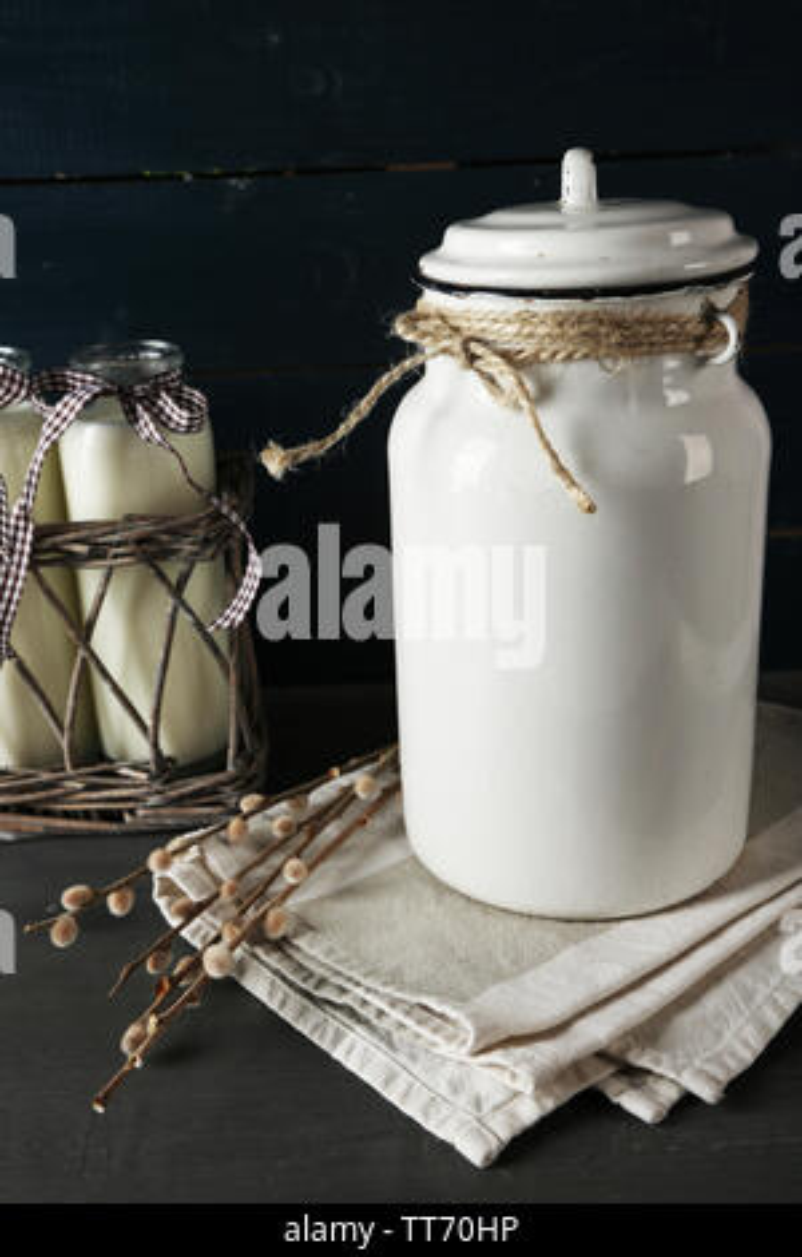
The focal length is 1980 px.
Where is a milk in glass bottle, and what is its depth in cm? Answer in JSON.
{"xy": [137, 592], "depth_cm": 80.6}
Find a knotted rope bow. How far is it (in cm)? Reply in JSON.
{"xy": [525, 349], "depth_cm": 68.5}
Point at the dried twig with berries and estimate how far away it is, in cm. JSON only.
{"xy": [236, 894], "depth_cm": 76.2}
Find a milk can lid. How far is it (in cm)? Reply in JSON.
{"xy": [589, 244], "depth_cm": 66.5}
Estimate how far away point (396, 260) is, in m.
0.90
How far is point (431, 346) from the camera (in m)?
0.70
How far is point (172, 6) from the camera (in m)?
0.85
